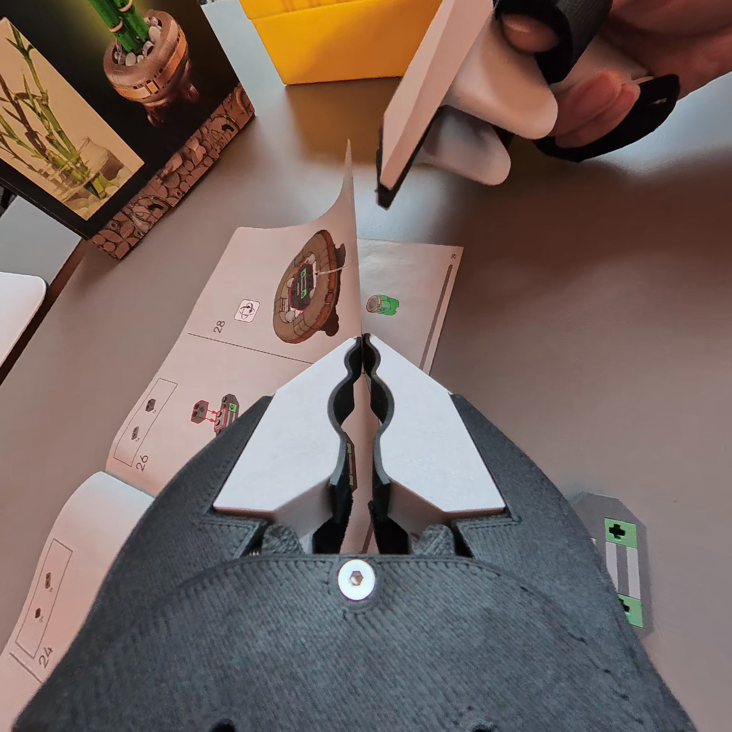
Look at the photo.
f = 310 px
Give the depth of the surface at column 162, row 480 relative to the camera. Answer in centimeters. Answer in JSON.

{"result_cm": 17.8}

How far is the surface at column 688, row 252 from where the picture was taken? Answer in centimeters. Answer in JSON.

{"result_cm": 15.6}

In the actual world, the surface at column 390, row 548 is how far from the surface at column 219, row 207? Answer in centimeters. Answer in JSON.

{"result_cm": 28.2}

